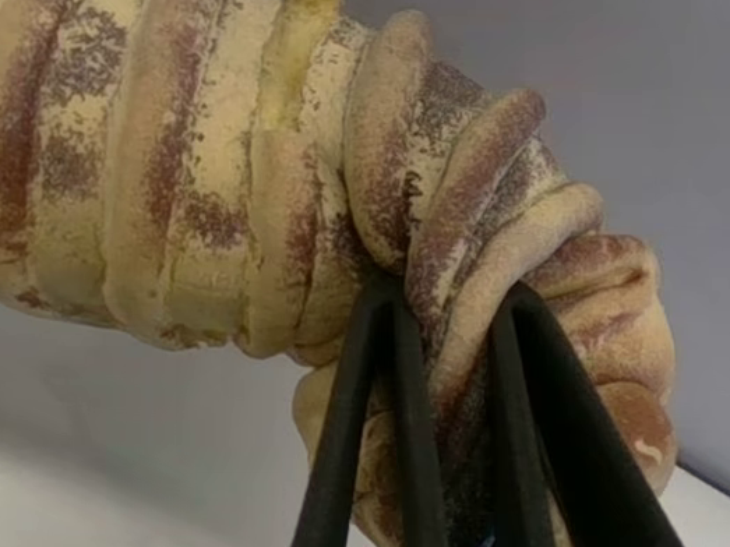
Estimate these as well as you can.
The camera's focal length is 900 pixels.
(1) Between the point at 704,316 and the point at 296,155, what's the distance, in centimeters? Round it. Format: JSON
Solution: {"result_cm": 14}
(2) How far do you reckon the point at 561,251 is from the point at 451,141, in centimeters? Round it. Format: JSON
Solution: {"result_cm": 2}
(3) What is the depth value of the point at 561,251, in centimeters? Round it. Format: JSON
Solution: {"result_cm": 12}
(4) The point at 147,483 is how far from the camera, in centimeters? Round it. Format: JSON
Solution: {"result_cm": 18}
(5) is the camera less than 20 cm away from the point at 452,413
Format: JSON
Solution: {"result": true}
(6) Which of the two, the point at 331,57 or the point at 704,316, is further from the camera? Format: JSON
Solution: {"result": "point at 704,316"}
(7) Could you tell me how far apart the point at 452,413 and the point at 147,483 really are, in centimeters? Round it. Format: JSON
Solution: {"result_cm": 10}
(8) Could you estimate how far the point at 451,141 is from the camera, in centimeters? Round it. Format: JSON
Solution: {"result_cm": 11}
